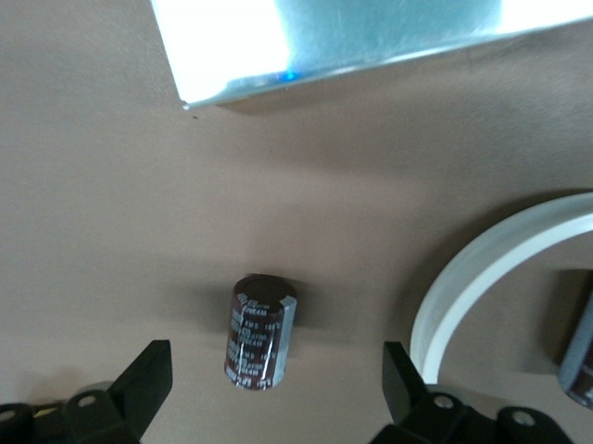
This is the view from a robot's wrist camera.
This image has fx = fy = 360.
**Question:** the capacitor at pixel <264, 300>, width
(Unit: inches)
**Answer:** I'd estimate 1.1 inches.

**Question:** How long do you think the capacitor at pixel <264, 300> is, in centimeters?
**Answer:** Looks like 5.3 centimeters.

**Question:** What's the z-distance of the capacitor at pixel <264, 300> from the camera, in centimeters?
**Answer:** Roughly 15.9 centimeters from the viewpoint.

